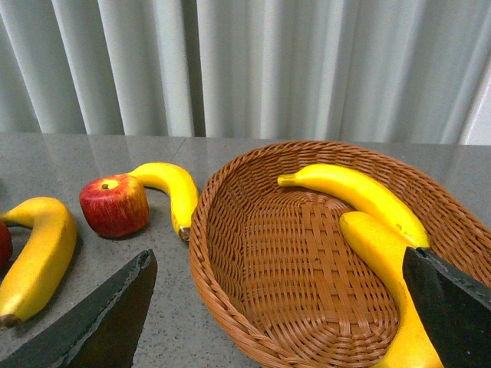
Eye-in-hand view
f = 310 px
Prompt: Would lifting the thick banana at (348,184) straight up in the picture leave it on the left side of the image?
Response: no

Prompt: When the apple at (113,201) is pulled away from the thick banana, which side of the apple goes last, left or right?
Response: right

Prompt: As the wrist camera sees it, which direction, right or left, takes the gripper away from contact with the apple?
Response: right

